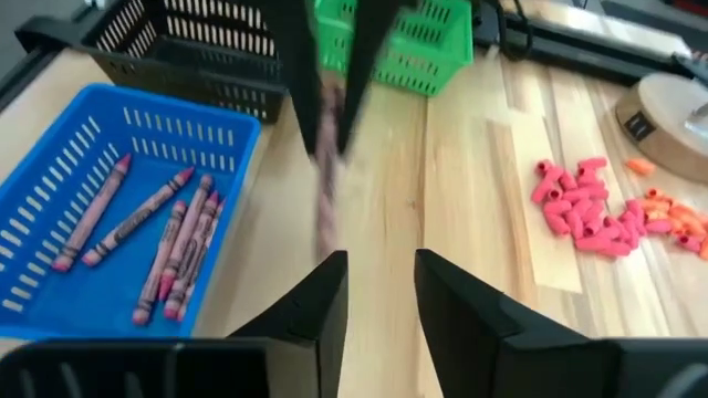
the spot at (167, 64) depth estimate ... 25.3 cm.
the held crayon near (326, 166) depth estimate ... 15.6 cm.
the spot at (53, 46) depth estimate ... 31.2 cm.
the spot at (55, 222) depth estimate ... 21.2 cm.
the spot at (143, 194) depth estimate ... 25.3 cm.
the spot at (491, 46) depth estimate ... 43.0 cm.
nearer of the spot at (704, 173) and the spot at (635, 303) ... The spot at (635, 303).
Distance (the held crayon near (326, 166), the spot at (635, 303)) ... 29.2 cm.
